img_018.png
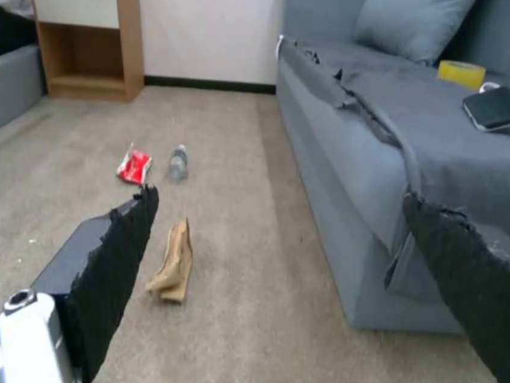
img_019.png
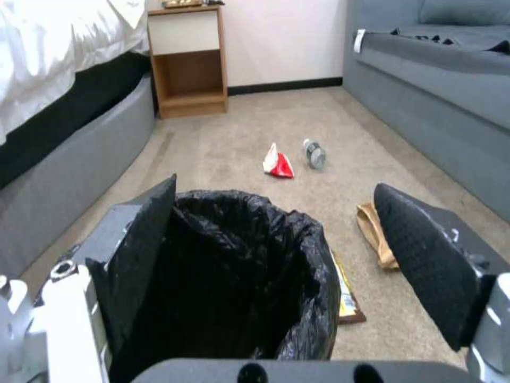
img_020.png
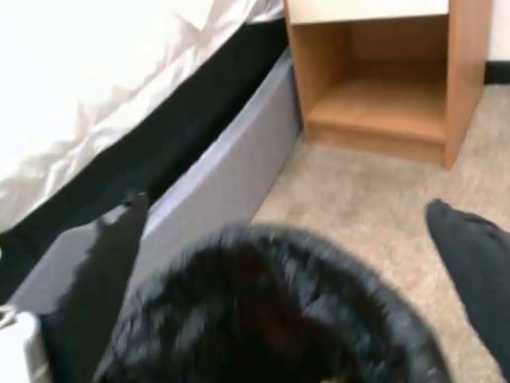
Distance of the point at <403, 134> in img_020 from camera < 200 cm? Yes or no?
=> Yes.
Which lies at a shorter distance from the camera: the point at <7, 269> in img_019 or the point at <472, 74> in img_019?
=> The point at <7, 269> in img_019.
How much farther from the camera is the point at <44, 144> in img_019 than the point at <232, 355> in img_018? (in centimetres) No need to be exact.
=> 15 cm.
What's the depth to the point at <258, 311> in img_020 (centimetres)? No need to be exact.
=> Approximately 34 cm.
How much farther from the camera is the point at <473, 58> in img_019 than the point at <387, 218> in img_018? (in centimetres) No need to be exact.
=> 29 cm.
